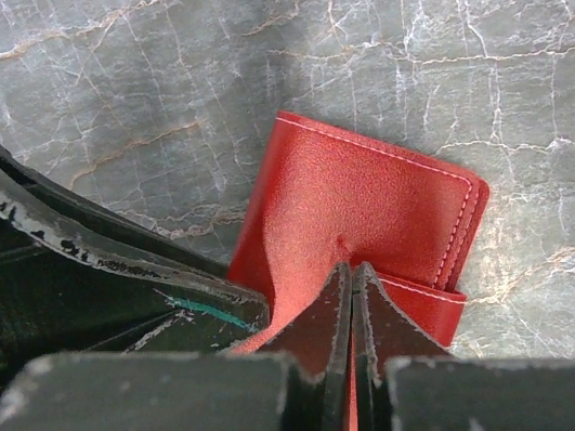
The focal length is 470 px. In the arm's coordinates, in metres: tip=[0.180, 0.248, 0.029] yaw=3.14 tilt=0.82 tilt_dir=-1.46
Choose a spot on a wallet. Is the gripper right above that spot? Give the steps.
Wallet: pixel (358, 200)
Going straight down, the gripper lands at: (362, 259)
Gap right in the image ≈ 0.001 m
Gap up in the image ≈ 0.022 m
Image right, in the arm's axes = (cos(yaw), sin(yaw)) = (cos(3.14), sin(3.14)) = (-1.000, 0.002)
Image up, in the arm's axes = (-sin(yaw), cos(yaw)) = (-0.002, -1.000)
Move = gap right · image right + gap up · image up = 0.001 · (-1.000, 0.002) + 0.022 · (-0.002, -1.000) = (-0.001, -0.022) m
New position = tip + move = (0.180, 0.248) + (-0.001, -0.022) = (0.179, 0.226) m
Distance to move = √((-0.001)² + (-0.022)²) = 0.022 m
Lined up (within 0.02 m)? 0.022 ≥ 0.02, so no
